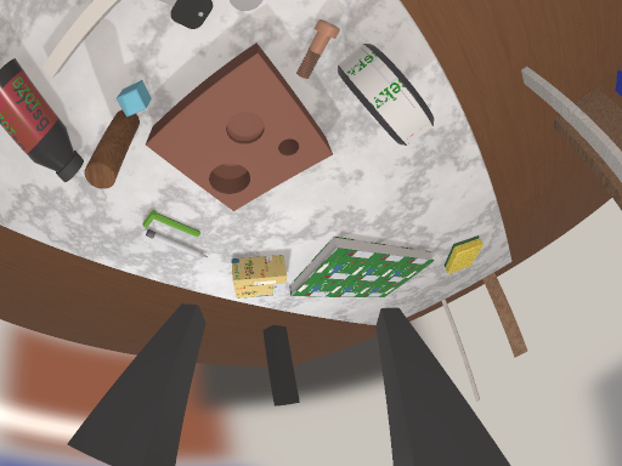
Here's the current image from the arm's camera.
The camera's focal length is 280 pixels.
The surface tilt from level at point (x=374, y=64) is 65°.
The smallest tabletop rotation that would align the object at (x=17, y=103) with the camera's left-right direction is 77°.
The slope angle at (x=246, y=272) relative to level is 89°.
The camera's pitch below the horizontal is 35°.
